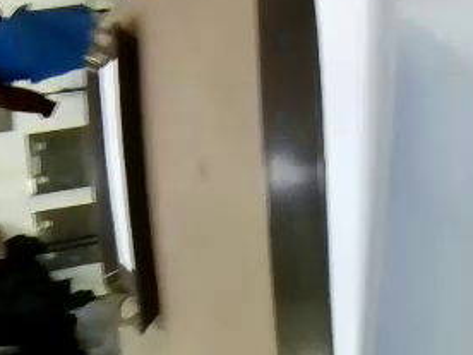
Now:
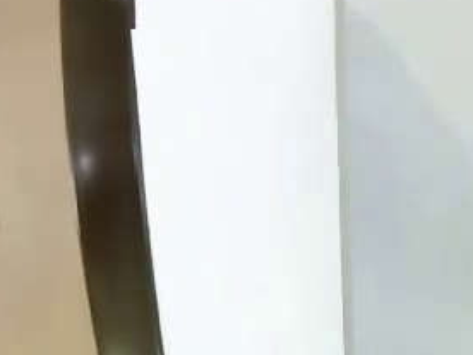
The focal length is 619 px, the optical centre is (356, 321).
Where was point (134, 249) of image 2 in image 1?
[314, 181]
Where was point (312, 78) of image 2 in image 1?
[460, 9]
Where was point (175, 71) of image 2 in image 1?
[353, 17]
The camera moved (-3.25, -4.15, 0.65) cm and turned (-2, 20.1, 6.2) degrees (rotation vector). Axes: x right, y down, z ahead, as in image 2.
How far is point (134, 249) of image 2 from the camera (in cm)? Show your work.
Match in image 1: (314, 181)
Lens distortion: too large to triangulate
Estimated depth ≈ 28.3 cm
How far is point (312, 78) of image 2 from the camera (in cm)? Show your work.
Match in image 1: (460, 9)
Lens distortion: too large to triangulate
Estimated depth ≈ 19.5 cm
